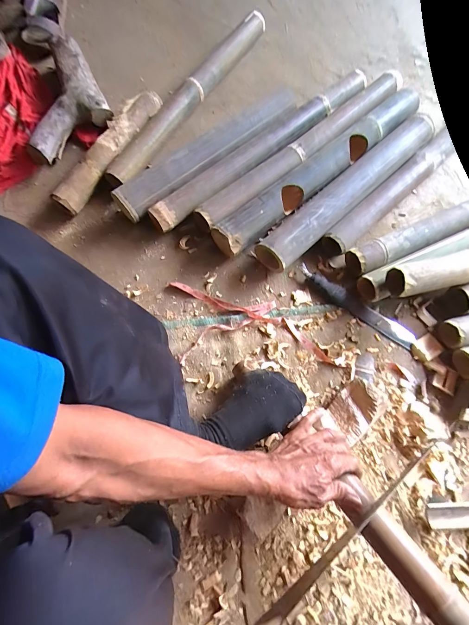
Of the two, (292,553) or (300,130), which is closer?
(292,553)

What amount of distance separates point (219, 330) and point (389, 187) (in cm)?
46.5

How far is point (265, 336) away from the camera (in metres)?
0.595

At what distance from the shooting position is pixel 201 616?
45.7cm

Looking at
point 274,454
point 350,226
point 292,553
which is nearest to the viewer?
point 274,454

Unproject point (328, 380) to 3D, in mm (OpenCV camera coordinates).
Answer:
(178, 129, 575)

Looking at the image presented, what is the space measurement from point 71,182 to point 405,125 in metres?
0.729

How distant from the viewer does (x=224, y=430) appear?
45.6 cm

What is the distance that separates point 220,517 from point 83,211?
0.659 m

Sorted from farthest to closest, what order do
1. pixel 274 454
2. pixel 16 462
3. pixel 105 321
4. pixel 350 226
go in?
pixel 350 226, pixel 274 454, pixel 105 321, pixel 16 462

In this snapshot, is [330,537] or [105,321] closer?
[105,321]

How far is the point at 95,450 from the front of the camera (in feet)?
0.897

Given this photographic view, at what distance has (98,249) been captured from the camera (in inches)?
25.90

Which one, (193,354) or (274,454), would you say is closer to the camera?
(274,454)

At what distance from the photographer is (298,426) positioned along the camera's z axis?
1.509 ft

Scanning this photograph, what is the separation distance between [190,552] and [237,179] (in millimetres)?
681

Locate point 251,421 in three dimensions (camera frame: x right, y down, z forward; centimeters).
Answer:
(2.6, 16.6, 46.4)

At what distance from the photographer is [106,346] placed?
29.6 centimetres

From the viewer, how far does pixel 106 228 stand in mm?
667

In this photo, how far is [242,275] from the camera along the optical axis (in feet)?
2.103

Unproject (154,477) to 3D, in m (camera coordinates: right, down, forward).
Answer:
(-0.080, 0.164, 0.302)

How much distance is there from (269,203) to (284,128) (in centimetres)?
19.9

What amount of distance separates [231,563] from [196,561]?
56 mm
